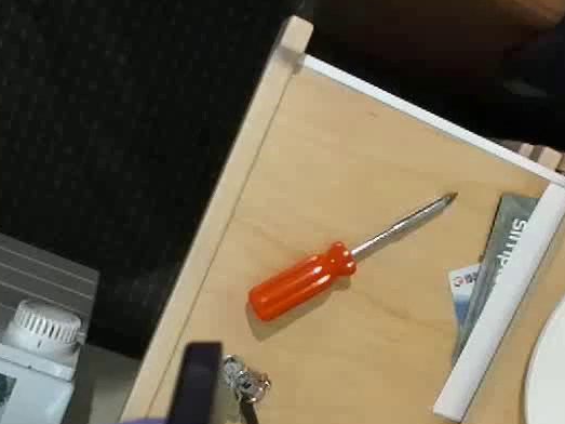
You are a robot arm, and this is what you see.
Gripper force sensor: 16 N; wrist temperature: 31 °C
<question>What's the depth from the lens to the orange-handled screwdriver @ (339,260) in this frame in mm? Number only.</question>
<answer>622</answer>
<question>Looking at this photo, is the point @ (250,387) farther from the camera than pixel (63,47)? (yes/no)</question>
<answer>No.</answer>
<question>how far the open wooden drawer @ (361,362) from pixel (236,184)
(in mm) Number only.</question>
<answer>186</answer>
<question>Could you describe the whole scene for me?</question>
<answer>A screwdriver with a shiny orange-red handle lies on a pale wooden surface with raised edges, like an open drawer. A small shiny metal item sits near the bottom, and some cards or packets are tucked beside a white strip on the right. The area to the left is mostly black, with a white device with a ridged knob in the lower corner.</answer>
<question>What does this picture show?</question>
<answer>It shows a view from above of an orange-red-handled screwdriver lying on a light wooden surface with a few small items around it.</answer>
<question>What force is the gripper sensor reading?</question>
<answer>The gripper force sensor reads 16 N.</answer>
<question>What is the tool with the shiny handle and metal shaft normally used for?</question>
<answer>It is normally used for turning screws to tighten or loosen them.</answer>
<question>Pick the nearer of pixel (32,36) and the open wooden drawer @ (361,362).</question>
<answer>open wooden drawer @ (361,362)</answer>
